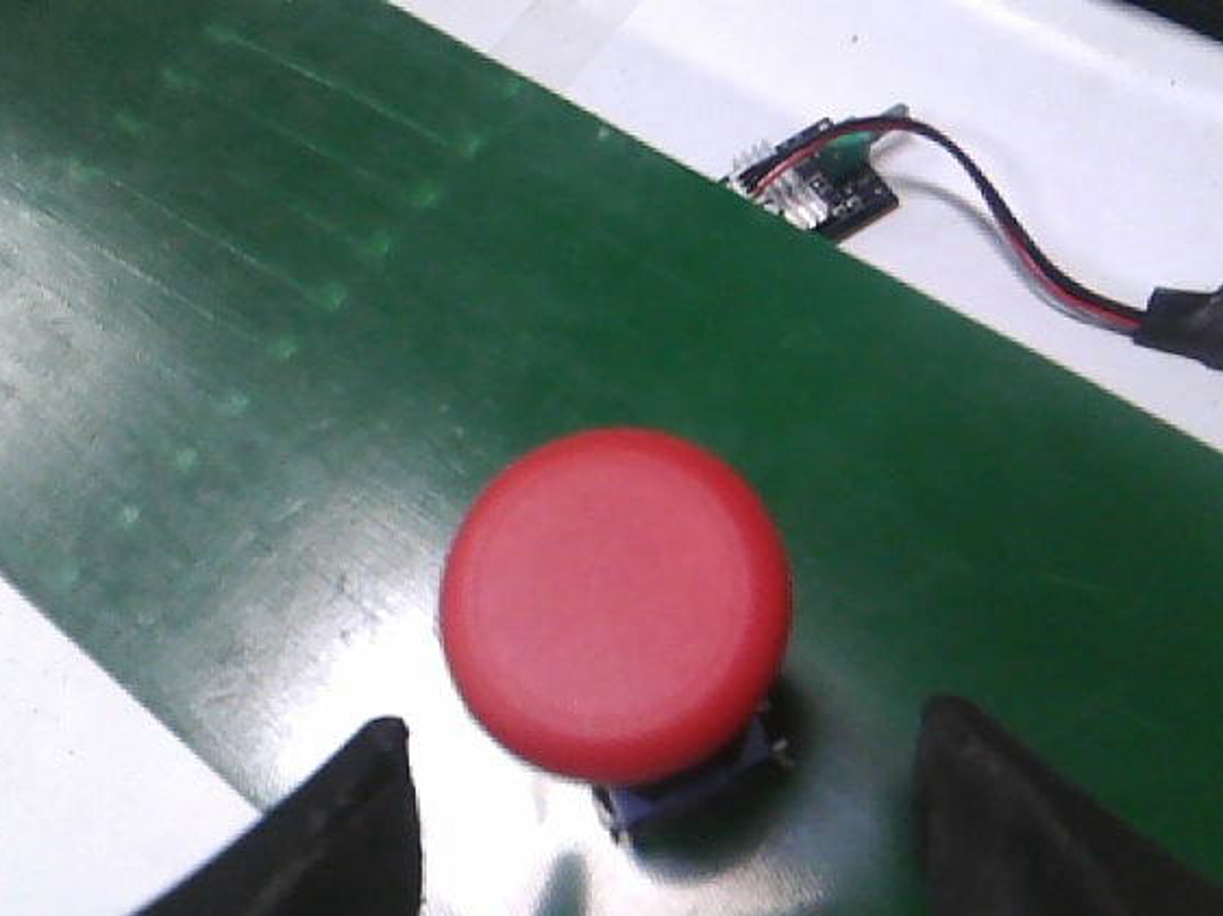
<question>Along the viewing direction, how far away is the red button? Give it in inches.</question>
<answer>4.7 inches</answer>
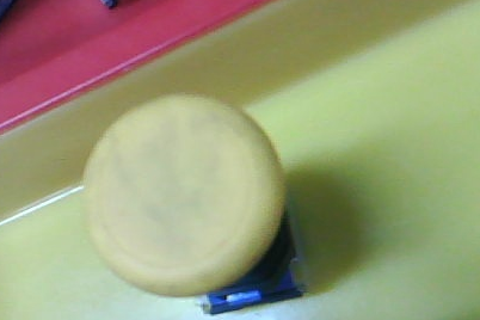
<question>Along the viewing direction, how far away is the yellow domed button at (186, 182)? Give it in inches.</question>
<answer>4.2 inches</answer>
